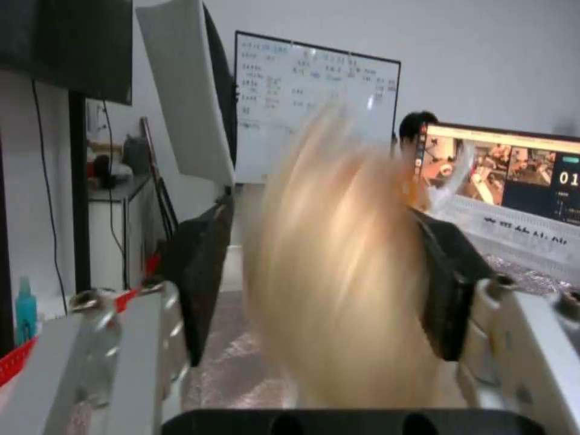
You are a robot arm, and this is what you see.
The picture puts pixel column 90, row 190 at a depth of 5.1 feet.
The range from the camera to pixel column 374, row 78 is 9.5 feet.
Of pixel column 171, row 64 and pixel column 537, row 119, the more remote from the camera is pixel column 537, row 119.
Measured from the camera, the closer of pixel column 139, row 220 and pixel column 277, row 45 is pixel column 139, row 220.
The picture puts pixel column 512, row 39 at a depth of 10.9 feet.
In the real scene, pixel column 90, row 190 and pixel column 139, row 220 are separated by 1.8 feet, point to point.
Between pixel column 537, row 119 and pixel column 374, row 78, the distance is 7.6 feet.
